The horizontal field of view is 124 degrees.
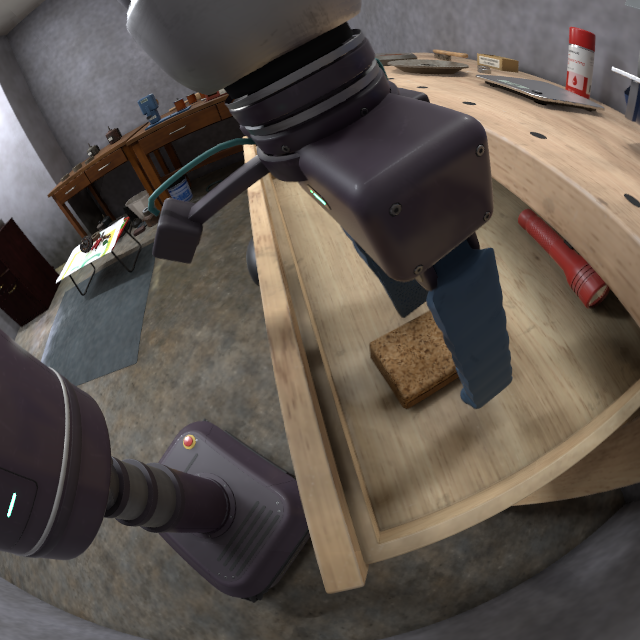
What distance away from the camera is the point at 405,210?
74 millimetres

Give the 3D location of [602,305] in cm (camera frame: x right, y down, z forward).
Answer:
(34.6, -1.8, 24.5)

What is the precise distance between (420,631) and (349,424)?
873 millimetres

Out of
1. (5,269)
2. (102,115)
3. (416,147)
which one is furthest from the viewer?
(102,115)

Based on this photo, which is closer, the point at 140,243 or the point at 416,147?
the point at 416,147

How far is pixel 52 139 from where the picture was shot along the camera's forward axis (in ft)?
5.297

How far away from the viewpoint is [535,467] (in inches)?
5.78

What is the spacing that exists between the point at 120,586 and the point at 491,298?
1481 mm

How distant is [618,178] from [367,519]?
0.333m

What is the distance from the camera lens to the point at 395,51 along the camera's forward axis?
109.9 centimetres

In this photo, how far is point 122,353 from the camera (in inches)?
53.13

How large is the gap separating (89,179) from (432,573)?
303.1 centimetres

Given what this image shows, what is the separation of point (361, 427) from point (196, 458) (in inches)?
28.84

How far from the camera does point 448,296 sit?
0.107 meters

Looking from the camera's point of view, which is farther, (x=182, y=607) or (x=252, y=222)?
(x=182, y=607)

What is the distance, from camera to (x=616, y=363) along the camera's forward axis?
20.3 cm

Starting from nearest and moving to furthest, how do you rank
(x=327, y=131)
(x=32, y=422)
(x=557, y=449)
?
(x=327, y=131) → (x=557, y=449) → (x=32, y=422)

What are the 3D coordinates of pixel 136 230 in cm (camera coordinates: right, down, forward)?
(-159.0, -77.6, 214.5)

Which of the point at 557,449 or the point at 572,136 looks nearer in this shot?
the point at 557,449

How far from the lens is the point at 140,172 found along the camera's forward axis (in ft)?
5.924

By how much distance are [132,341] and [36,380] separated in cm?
134.7

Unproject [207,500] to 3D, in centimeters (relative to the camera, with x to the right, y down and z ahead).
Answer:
(-26.7, 42.8, 57.7)

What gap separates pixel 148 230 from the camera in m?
2.139
